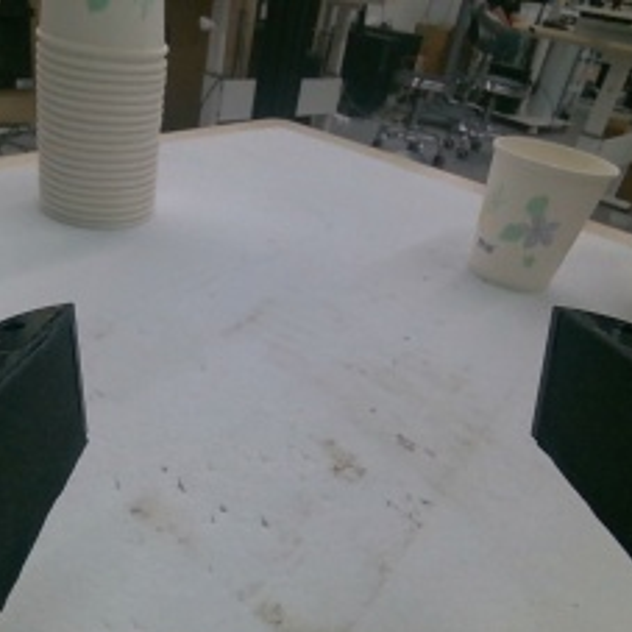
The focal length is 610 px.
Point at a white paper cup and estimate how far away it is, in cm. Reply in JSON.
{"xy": [549, 179], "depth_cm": 34.0}
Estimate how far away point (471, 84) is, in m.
3.634
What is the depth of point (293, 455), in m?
0.223
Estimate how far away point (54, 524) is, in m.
0.182
